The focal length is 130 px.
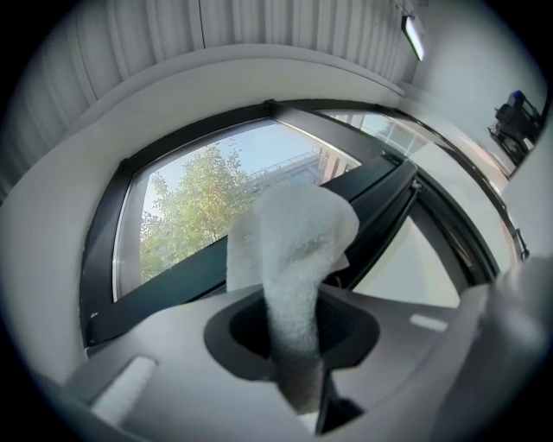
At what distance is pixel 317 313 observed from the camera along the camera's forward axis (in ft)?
0.253

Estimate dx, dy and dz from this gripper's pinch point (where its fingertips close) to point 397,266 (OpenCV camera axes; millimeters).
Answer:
(256, 53, 114)

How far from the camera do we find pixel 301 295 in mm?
74

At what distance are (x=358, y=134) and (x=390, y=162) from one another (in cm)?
16.8

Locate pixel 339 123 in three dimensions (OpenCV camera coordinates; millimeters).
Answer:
(224, -359, 405)

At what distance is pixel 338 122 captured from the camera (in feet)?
1.355

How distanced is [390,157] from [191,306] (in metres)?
0.509

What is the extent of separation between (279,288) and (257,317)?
2.5 cm

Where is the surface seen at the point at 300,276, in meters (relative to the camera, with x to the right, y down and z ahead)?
(0.013, 0.038, 0.080)

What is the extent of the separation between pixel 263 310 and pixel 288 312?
0.017 meters

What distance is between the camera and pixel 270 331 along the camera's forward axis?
76 millimetres

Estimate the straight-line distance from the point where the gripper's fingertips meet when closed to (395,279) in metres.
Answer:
0.270

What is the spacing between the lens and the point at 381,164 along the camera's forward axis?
0.281 metres

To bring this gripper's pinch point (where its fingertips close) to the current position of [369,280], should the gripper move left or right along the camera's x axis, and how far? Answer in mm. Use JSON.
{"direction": "right", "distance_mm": 166}

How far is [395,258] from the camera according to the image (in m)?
0.233

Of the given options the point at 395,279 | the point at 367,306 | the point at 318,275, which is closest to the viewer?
the point at 367,306

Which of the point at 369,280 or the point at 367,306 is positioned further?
the point at 369,280

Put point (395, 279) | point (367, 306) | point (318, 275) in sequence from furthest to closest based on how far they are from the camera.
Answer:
point (395, 279) > point (318, 275) > point (367, 306)

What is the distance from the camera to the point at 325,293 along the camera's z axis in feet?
0.254

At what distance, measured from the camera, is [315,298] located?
0.251 ft

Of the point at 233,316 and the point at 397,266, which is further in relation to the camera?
the point at 397,266

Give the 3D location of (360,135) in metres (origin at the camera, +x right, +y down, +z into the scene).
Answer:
(0.282, -0.290, 0.368)

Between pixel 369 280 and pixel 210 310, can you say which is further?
pixel 369 280

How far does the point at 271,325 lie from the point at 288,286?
0.034 m

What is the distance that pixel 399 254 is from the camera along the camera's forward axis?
0.238 meters

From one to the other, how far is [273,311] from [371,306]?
0.060 meters

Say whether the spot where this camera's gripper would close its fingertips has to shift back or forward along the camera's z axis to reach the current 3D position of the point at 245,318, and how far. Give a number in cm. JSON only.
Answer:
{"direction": "back", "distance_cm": 4.5}
